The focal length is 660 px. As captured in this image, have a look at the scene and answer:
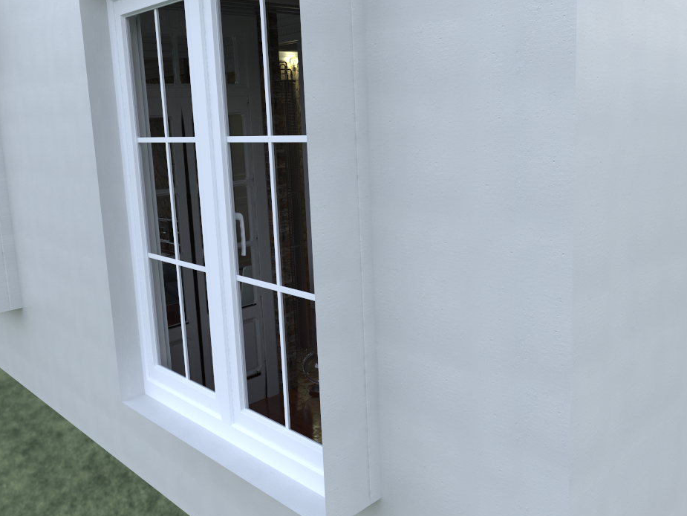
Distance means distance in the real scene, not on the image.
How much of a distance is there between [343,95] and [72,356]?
322 cm

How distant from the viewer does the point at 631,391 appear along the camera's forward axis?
2.03 meters

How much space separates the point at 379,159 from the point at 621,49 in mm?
754

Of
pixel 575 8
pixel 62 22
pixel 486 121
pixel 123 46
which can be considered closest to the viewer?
pixel 575 8

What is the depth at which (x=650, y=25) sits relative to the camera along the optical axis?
1.83 m

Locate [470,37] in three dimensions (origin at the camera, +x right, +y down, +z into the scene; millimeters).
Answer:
(345, -598, 1764)

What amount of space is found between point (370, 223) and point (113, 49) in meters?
1.64

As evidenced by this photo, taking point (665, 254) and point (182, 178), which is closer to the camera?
point (665, 254)

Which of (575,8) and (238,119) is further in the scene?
(238,119)

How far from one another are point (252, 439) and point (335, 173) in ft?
4.03

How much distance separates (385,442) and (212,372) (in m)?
2.47

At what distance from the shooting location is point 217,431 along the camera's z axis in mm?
2869

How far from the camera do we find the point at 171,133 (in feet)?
13.4

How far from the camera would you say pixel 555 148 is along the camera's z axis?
1.65 metres

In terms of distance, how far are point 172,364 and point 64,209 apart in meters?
1.20

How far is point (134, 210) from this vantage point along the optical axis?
3.12 metres

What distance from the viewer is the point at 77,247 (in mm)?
4028

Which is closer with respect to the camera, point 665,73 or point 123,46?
point 665,73

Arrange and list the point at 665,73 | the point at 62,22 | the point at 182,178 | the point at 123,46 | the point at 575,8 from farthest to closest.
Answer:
the point at 182,178 → the point at 62,22 → the point at 123,46 → the point at 665,73 → the point at 575,8

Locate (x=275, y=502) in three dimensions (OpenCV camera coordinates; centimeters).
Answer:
(-29, 105, 288)

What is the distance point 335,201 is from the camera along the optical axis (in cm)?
204

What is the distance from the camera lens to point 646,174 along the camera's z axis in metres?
1.93

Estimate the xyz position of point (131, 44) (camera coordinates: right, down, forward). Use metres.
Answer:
(-0.97, -0.97, 2.95)
